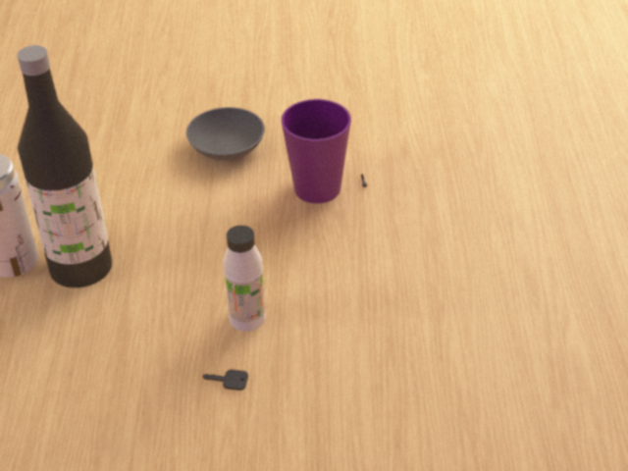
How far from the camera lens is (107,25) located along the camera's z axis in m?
1.697

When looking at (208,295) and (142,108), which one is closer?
(208,295)

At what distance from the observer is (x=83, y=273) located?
4.109 feet

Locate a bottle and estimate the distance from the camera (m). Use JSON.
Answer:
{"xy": [243, 280], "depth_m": 1.156}

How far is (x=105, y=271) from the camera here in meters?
1.275

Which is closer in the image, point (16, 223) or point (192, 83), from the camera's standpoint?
point (16, 223)

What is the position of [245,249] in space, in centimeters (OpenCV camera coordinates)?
(-7.2, 1.5, 113.5)

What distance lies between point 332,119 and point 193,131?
0.209 m

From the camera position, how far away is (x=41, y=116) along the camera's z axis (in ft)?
3.683

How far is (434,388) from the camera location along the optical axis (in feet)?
3.759

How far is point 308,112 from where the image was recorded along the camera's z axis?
1.356m

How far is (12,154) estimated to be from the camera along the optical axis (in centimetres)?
145.6

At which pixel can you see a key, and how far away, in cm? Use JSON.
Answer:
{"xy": [231, 379], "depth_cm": 115.5}

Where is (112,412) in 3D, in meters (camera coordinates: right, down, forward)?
(-0.212, 0.186, 1.129)

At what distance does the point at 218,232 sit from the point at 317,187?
0.446 feet

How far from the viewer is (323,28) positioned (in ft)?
5.502

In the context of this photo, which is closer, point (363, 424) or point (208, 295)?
point (363, 424)

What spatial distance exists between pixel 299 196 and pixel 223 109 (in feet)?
0.629

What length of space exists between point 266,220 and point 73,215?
260mm
